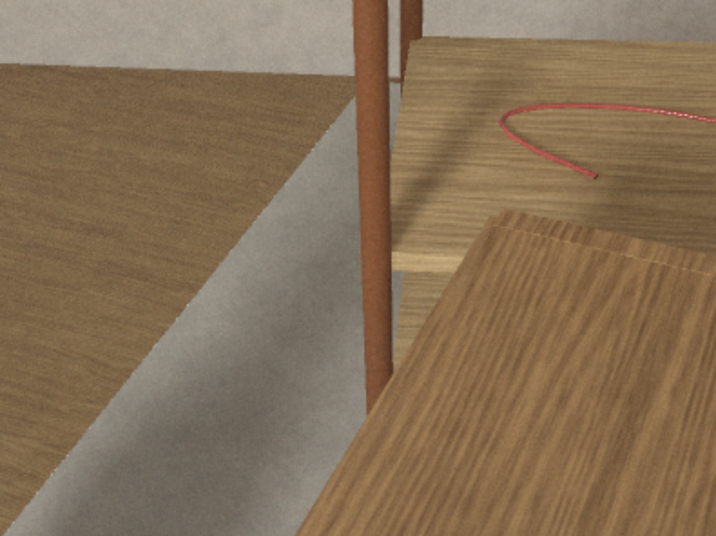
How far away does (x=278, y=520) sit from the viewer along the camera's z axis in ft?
2.097

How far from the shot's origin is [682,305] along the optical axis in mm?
390

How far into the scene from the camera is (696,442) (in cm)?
33.8

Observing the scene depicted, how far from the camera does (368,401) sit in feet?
2.055

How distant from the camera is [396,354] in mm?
733

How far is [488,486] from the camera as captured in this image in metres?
0.326

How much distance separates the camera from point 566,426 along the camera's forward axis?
345 millimetres

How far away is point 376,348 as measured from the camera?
23.49 inches

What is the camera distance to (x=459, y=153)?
2.092 feet
